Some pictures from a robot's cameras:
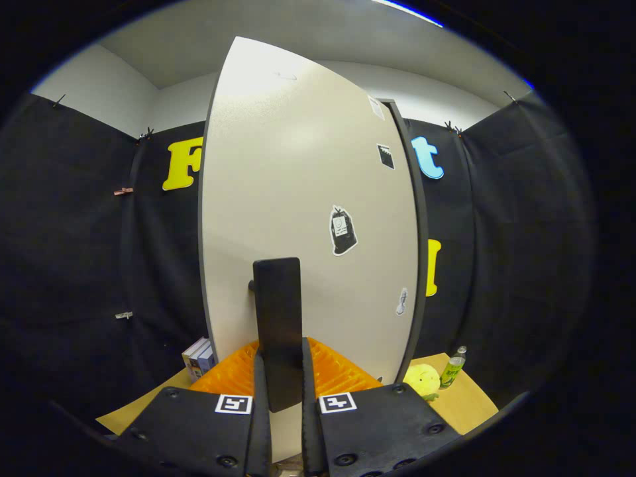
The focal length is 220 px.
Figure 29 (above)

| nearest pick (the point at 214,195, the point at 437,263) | the point at 214,195 |
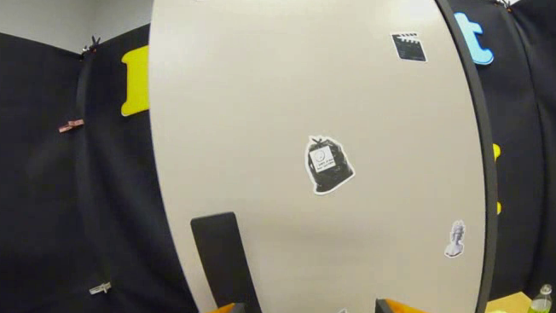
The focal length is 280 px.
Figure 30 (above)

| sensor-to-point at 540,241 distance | 72 centimetres |
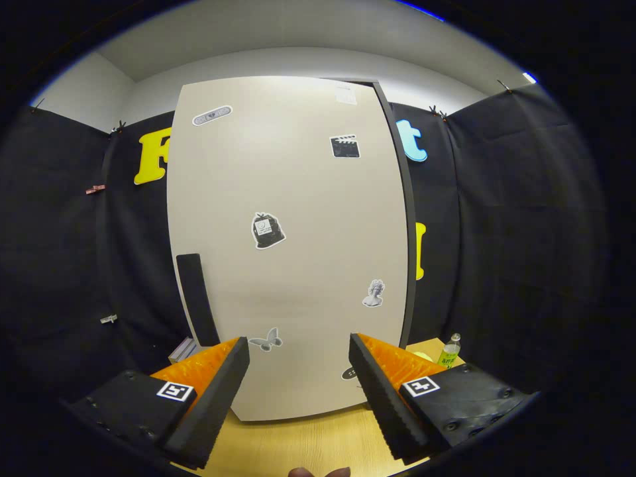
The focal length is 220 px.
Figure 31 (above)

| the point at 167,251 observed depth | 74 centimetres |
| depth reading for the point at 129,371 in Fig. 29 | 51 centimetres |
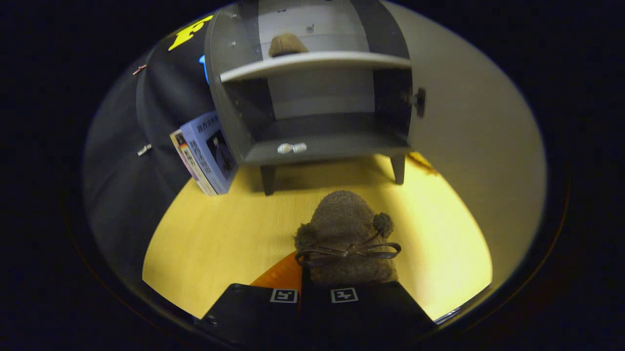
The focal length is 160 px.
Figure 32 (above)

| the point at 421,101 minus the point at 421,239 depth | -5 centimetres |
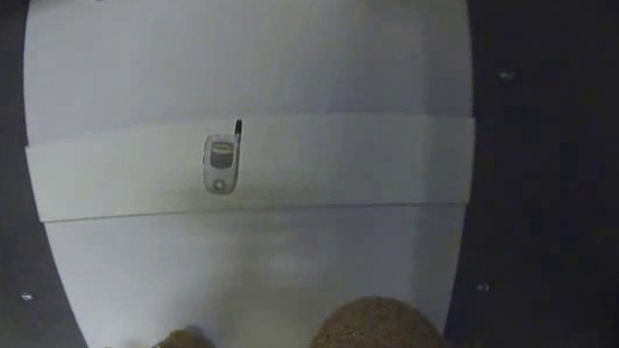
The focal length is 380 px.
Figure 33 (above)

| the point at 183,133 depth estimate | 26 centimetres |
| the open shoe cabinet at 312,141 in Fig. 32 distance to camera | 32 centimetres |
